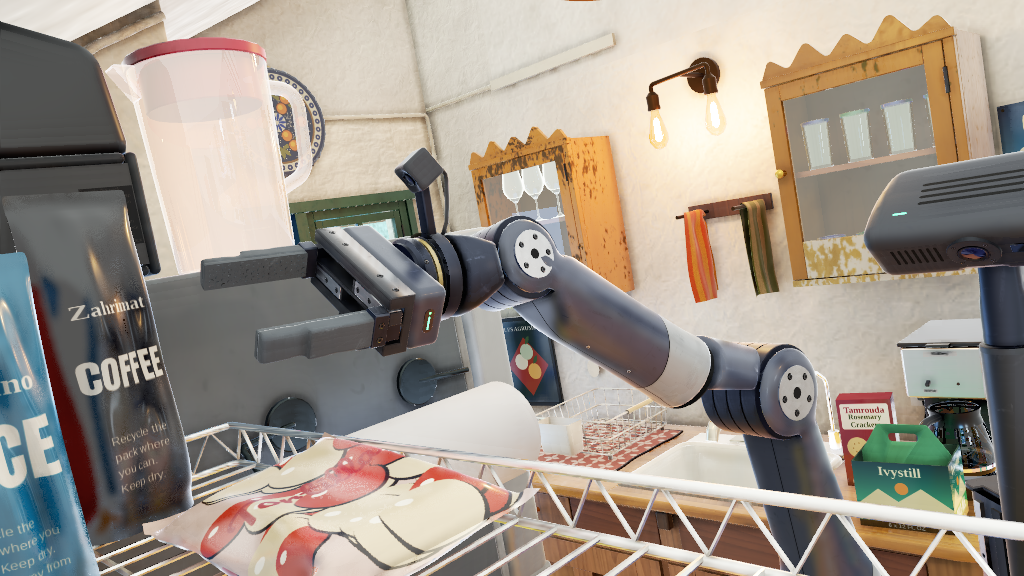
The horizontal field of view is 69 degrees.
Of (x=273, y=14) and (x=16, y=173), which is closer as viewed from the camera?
(x=16, y=173)

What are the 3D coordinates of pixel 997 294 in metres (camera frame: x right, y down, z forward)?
(0.441, 0.006, 0.682)

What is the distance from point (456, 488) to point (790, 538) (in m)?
0.57

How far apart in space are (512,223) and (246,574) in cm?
32.8

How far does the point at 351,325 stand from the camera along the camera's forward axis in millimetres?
479

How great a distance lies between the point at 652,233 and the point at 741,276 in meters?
0.36

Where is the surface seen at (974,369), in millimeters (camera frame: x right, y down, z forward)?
(1034, 182, 1676)

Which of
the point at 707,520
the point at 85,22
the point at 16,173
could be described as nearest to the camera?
the point at 16,173

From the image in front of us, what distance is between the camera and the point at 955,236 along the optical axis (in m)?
0.64

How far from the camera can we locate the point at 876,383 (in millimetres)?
2175

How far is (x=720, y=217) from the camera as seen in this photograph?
7.957ft

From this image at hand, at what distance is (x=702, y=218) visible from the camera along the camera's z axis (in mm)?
2389

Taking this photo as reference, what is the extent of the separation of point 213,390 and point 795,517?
62.0 centimetres

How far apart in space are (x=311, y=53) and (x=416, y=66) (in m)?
0.51

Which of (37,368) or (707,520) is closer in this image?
(37,368)

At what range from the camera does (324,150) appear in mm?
2881

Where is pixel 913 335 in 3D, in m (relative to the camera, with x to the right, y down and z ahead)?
(0.981, 0.116, 1.833)

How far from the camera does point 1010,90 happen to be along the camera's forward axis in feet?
5.99

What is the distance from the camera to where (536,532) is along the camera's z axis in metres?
1.02

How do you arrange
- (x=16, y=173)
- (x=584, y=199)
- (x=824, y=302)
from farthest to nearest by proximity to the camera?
(x=584, y=199) > (x=824, y=302) > (x=16, y=173)

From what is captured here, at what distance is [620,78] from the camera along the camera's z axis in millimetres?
2594

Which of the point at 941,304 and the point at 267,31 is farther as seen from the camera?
the point at 267,31

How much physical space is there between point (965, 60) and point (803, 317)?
0.84m
